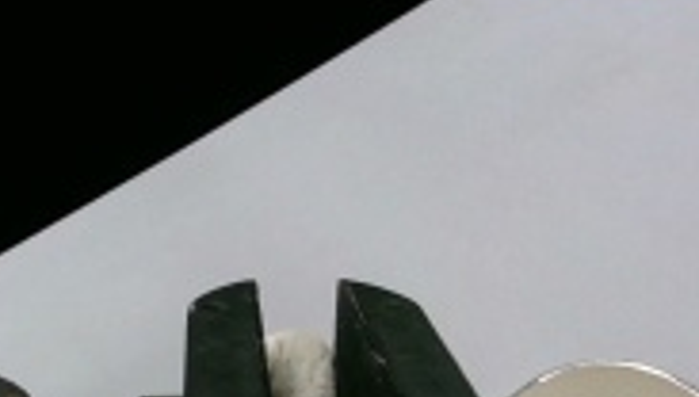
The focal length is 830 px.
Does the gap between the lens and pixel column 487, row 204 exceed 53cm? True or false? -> False.
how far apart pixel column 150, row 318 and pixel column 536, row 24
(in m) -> 0.291m.
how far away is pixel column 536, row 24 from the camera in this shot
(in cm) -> 52.9cm.
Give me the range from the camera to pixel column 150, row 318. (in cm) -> 40.1cm.
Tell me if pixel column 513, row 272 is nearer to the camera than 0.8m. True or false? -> True.
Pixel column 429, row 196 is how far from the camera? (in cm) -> 41.4cm.
